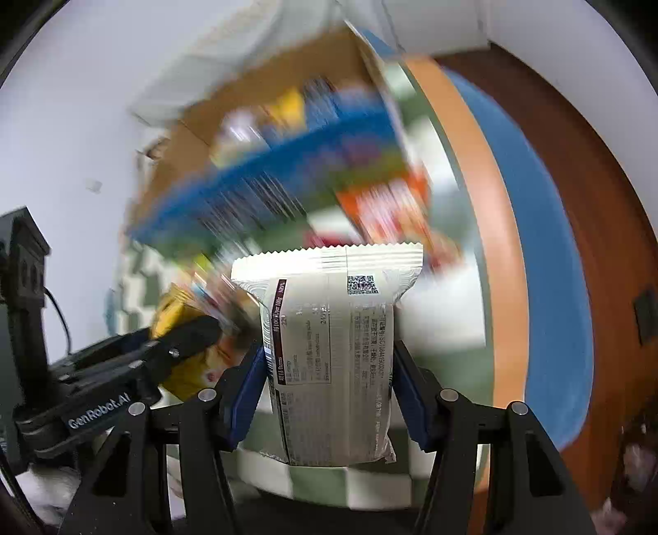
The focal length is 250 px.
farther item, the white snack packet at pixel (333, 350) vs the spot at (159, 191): The spot at (159, 191).
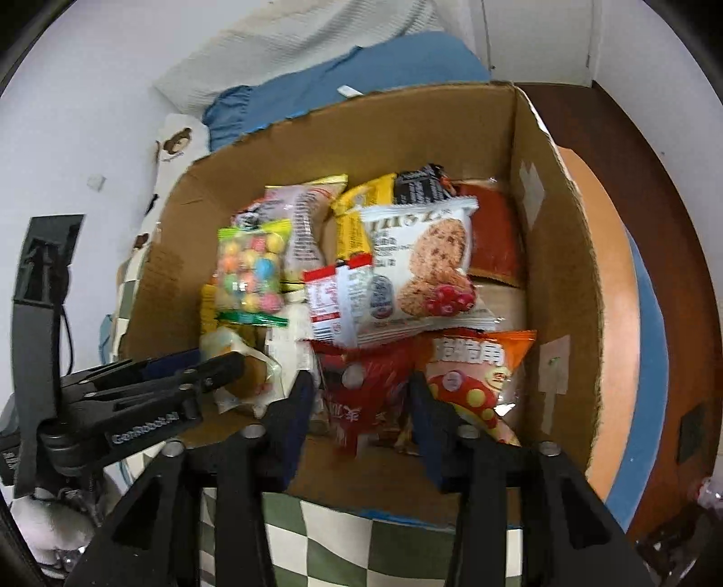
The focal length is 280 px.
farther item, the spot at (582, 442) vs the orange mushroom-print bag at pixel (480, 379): The orange mushroom-print bag at pixel (480, 379).
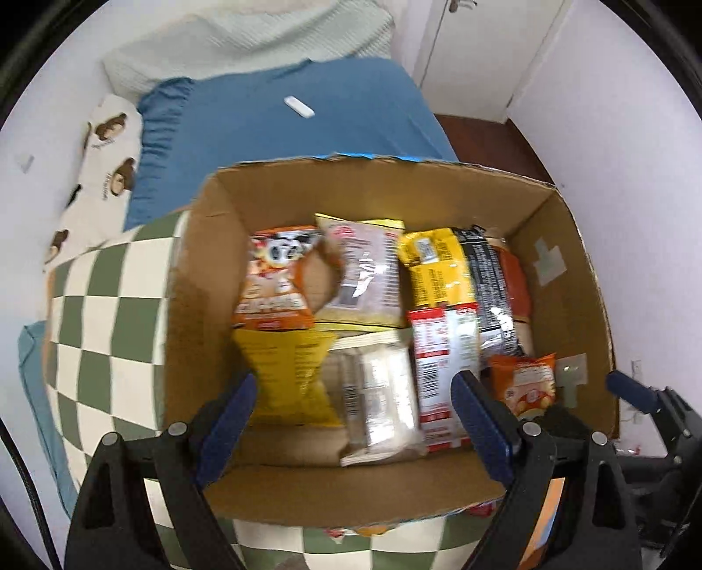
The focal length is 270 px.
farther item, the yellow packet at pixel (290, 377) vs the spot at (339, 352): The spot at (339, 352).
